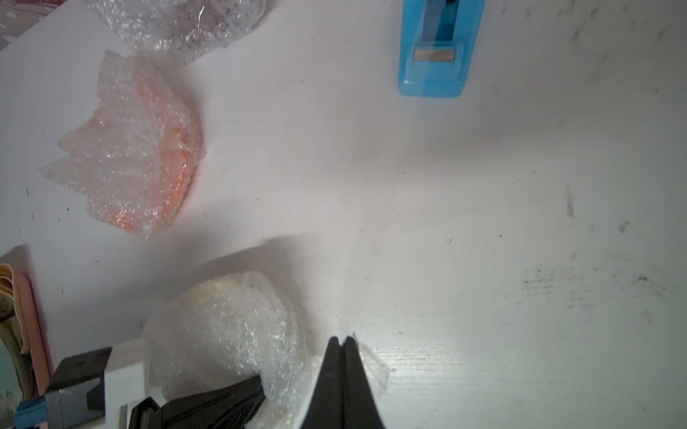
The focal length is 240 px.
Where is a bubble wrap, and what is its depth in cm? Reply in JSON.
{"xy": [134, 152], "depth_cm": 23.2}
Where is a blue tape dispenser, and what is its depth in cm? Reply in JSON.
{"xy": [440, 29], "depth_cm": 16.9}
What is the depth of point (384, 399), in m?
0.214
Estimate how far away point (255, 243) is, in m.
0.248
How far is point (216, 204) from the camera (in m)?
0.262
